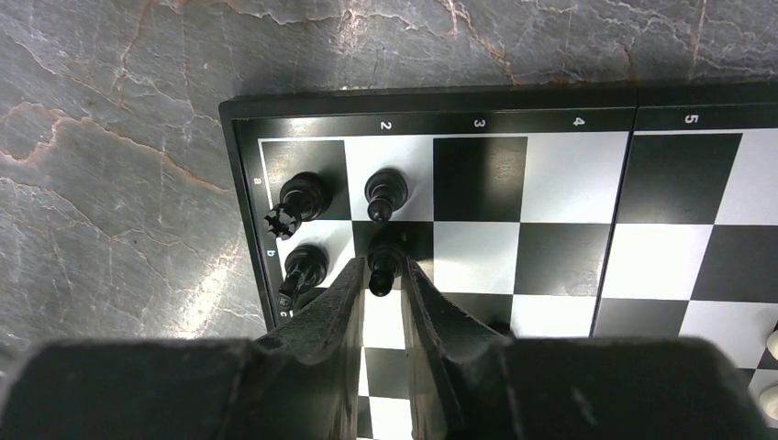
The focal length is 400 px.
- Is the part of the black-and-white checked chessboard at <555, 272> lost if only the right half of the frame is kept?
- No.
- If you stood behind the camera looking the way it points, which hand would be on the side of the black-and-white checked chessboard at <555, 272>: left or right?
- Right.
